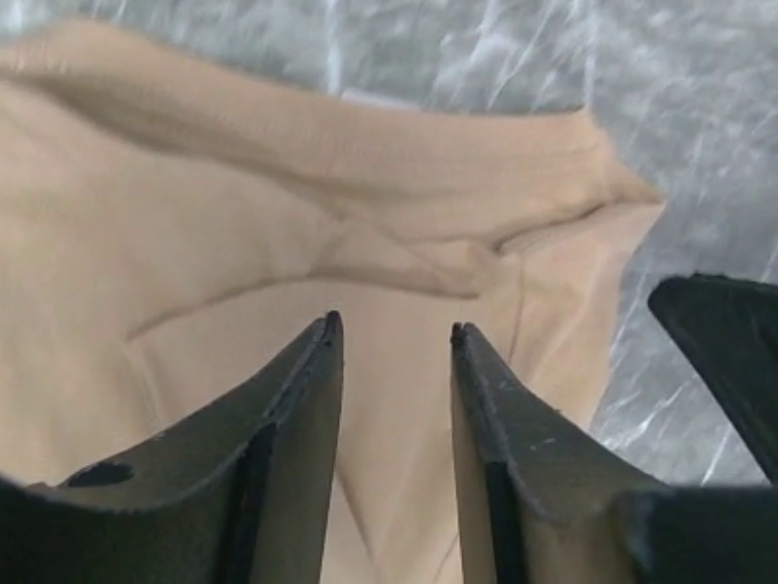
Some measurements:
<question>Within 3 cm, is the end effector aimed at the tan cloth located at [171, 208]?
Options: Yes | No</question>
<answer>No</answer>
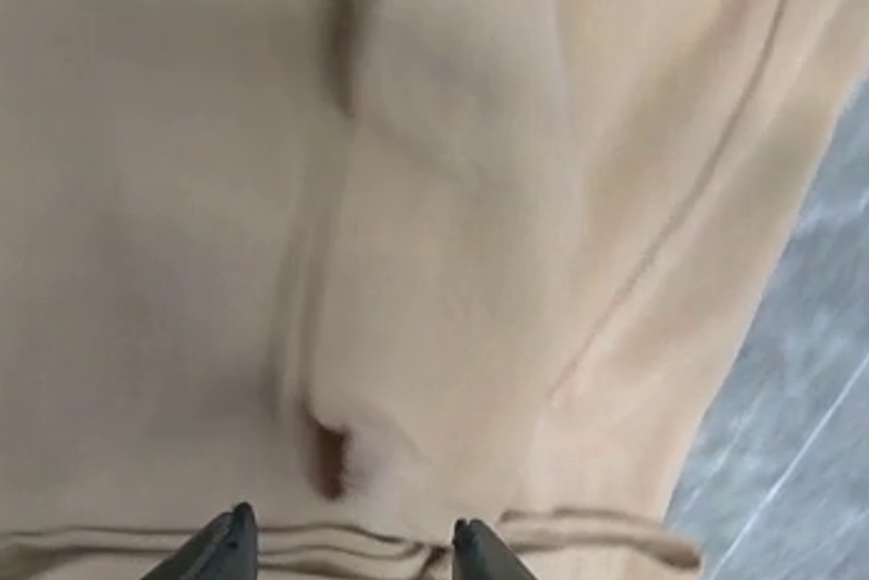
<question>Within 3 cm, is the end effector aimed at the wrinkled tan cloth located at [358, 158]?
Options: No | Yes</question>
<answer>Yes</answer>
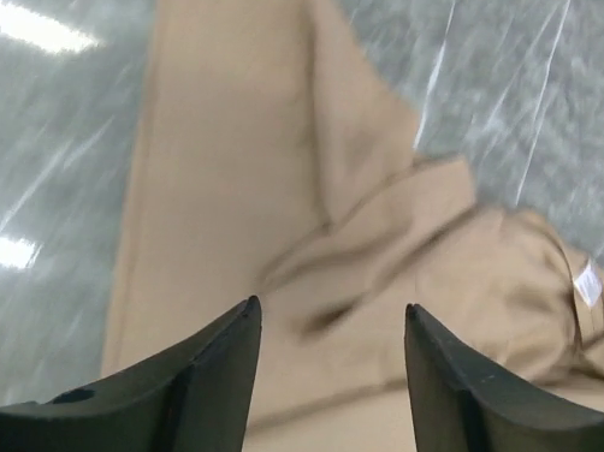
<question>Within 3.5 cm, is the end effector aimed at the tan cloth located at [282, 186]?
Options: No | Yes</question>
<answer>No</answer>
